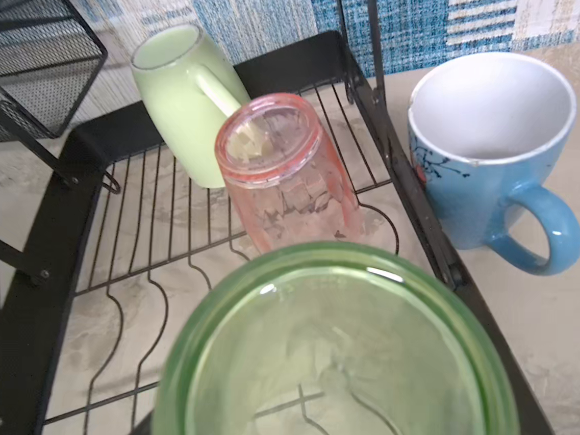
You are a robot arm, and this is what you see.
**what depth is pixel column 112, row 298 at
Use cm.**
30.8 centimeters.

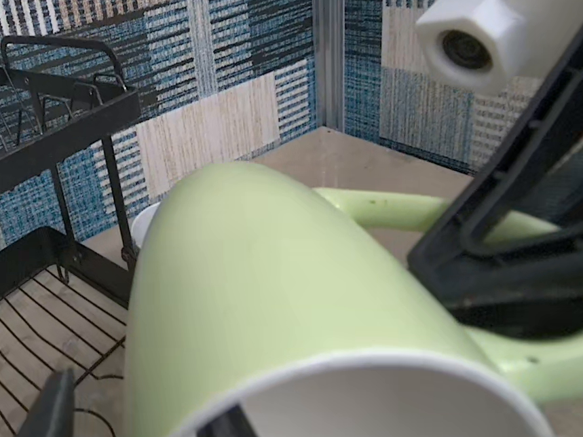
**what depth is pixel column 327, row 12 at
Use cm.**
74.9 centimeters.

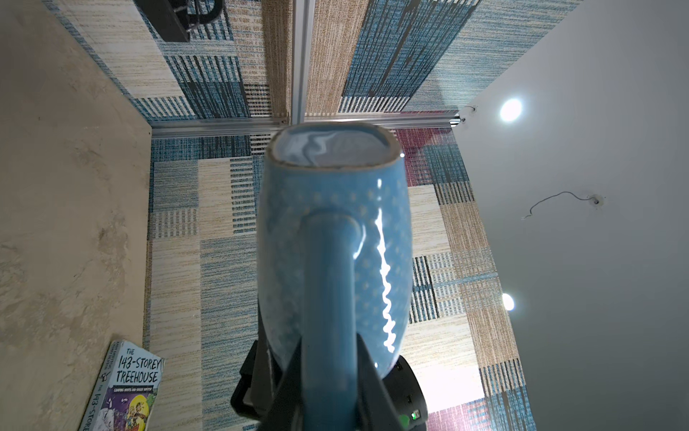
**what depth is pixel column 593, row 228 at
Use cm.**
109.5 centimeters.

